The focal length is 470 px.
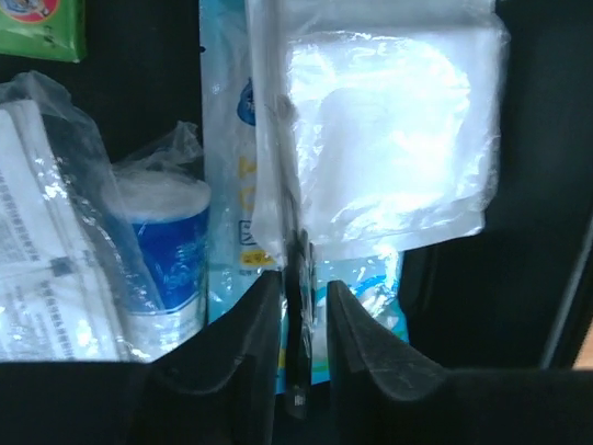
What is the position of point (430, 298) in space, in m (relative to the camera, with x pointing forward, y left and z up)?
(0.229, -0.065, -0.037)

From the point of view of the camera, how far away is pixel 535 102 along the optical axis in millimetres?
155

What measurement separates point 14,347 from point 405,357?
130mm

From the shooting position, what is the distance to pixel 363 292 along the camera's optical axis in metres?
0.192

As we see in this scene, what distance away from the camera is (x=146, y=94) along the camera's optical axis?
0.489ft

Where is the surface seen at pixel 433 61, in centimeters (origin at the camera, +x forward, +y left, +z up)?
(14.8, -4.3, 5.1)

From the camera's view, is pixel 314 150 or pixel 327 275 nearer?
pixel 314 150

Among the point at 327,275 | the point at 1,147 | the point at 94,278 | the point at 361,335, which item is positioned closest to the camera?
the point at 361,335

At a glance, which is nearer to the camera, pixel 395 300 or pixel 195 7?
pixel 195 7

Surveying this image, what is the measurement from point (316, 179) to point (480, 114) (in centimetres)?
6.1

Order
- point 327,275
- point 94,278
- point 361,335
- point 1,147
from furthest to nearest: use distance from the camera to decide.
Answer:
point 327,275 → point 94,278 → point 1,147 → point 361,335

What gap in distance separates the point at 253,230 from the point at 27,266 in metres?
0.069

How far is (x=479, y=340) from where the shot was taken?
0.674ft

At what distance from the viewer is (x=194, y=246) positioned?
15.3 centimetres

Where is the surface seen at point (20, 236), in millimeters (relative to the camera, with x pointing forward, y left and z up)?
(137, 80, -4)

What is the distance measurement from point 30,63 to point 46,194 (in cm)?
3.7

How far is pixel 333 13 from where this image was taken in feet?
0.447

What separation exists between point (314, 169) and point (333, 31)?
0.042 metres

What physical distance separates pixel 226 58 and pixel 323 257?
7.4 cm

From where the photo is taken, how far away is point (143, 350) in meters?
0.161

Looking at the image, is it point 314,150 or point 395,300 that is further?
point 395,300

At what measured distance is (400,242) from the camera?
17.6cm

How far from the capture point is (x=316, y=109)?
14.3 centimetres
